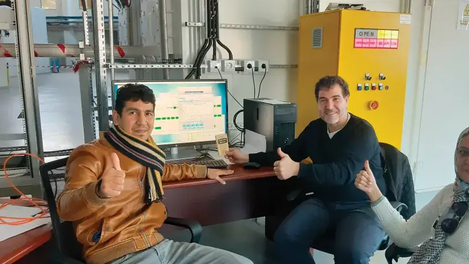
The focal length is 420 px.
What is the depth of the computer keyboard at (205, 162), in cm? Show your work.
Opposite edges: (172, 163), (226, 163)
Actual size ~ 29.6 cm
Apparent size = 226 - 172 = 54 px
Distance from the camera = focal length * actual size / apparent size = 420 * 29.6 / 54 = 230.2 cm
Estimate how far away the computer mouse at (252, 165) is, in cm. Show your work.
Opposite edges: (243, 165), (260, 165)
Actual size ~ 9.8 cm
Apparent size = 260 - 243 = 17 px
Distance from the camera = focal length * actual size / apparent size = 420 * 9.8 / 17 = 242.1 cm
